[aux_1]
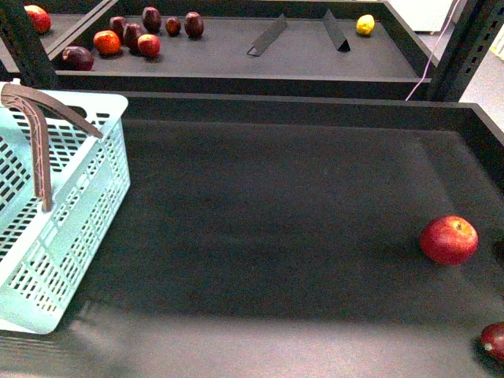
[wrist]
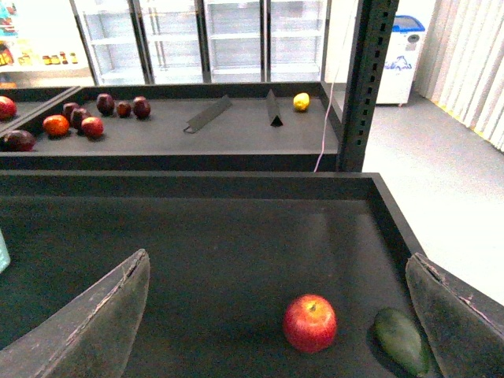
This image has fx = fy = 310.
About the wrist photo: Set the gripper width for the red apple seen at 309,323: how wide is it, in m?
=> 0.082 m, roughly.
